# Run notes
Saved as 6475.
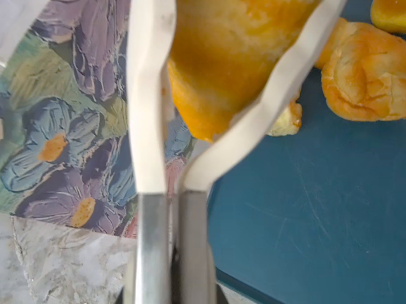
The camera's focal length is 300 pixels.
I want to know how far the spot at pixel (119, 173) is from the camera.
Estimated at 26.2 cm.
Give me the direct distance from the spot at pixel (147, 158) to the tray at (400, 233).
32.3 cm or so.
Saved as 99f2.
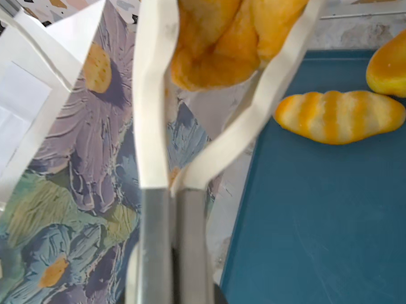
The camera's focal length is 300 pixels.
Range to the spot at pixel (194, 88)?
The spot at pixel (194, 88) sits about 11.0 cm away.
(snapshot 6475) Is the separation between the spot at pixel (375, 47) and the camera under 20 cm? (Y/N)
N
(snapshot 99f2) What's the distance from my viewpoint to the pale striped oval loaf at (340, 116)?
Its depth is about 34.1 cm.
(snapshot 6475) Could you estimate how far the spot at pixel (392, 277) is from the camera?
That's 30.6 cm.
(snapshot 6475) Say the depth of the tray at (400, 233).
The camera is 31.3 cm from the tray at (400, 233).
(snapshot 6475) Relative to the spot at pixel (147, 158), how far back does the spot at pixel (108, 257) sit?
The gap is 31.4 cm.
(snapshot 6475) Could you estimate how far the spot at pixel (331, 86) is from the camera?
It's 32.3 cm away.
